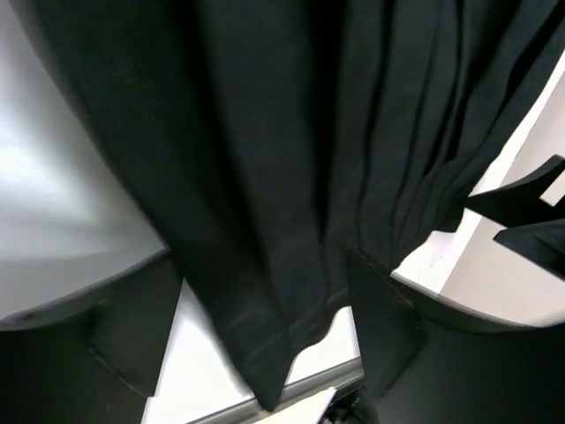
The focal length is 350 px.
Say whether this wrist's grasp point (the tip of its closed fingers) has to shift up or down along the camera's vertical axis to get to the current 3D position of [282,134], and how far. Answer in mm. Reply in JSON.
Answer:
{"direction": "up", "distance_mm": 56}

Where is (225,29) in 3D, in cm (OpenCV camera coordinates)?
(-1.8, -6.8, 12.7)

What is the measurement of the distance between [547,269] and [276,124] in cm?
34.1

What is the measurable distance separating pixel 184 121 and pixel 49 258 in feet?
0.229

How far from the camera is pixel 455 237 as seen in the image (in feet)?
1.897

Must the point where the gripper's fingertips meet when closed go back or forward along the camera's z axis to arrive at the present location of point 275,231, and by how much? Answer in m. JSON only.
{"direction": "forward", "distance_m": 0.050}

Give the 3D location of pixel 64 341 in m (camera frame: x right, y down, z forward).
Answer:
(-0.042, 0.025, 0.068)

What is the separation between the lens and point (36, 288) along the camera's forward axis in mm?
125

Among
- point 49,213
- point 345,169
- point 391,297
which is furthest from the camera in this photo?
point 345,169

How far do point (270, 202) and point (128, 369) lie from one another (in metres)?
0.108

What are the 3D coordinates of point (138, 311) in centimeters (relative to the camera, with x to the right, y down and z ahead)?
(-4.1, 2.9, 10.3)

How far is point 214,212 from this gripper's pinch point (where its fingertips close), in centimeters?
3.3

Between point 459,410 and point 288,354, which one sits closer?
point 459,410

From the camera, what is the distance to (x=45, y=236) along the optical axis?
11.9 cm

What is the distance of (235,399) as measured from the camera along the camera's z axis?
0.272 metres

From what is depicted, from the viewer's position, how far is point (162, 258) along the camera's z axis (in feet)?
0.415

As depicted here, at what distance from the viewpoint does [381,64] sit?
0.657ft

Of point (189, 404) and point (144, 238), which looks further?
point (189, 404)

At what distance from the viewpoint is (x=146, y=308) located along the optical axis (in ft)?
0.358

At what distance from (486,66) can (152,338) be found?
331 millimetres

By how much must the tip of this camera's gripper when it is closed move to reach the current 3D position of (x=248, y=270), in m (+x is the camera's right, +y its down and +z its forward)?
(-0.010, 0.015, 0.049)

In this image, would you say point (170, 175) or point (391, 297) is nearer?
point (391, 297)

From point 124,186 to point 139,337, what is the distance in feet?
0.189

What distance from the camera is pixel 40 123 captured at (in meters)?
0.104

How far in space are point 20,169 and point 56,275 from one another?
0.043m

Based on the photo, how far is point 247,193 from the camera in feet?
0.559

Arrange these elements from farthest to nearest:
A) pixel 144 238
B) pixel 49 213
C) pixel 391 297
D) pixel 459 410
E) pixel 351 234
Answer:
pixel 351 234 > pixel 144 238 > pixel 49 213 > pixel 391 297 > pixel 459 410
